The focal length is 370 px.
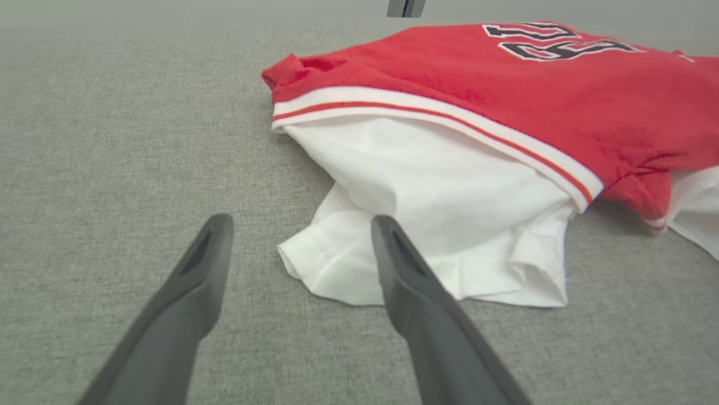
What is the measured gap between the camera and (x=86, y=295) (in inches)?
4.98

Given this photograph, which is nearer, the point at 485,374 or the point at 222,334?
the point at 485,374

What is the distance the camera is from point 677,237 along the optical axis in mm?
192

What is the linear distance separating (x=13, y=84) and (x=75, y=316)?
0.194 metres

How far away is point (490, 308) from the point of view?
154 mm

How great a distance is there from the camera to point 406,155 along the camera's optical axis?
161mm

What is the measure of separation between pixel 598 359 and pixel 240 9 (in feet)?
2.106

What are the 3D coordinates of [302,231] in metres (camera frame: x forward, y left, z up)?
(0.146, 0.023, -0.012)

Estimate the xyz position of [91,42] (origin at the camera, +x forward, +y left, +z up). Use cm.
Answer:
(25.9, 21.1, 12.8)

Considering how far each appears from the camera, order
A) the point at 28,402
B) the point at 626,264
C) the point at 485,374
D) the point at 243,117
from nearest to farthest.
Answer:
the point at 485,374 → the point at 28,402 → the point at 626,264 → the point at 243,117

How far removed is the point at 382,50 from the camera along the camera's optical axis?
0.209m

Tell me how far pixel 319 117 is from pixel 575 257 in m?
0.133

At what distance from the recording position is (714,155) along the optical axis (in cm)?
18.2

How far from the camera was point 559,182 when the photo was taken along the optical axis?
16.6 cm

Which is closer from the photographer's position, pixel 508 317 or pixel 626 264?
pixel 508 317

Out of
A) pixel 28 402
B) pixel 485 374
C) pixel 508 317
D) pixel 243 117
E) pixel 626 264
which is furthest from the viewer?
pixel 243 117

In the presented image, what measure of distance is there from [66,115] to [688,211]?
330mm

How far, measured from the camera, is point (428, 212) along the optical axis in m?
0.145

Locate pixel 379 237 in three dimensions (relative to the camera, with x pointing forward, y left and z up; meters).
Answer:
(0.099, -0.005, -0.009)

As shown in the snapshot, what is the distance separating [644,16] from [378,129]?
33.53 inches

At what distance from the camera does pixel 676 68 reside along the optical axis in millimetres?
195

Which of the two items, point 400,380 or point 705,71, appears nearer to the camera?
point 400,380

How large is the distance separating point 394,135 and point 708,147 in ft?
0.479
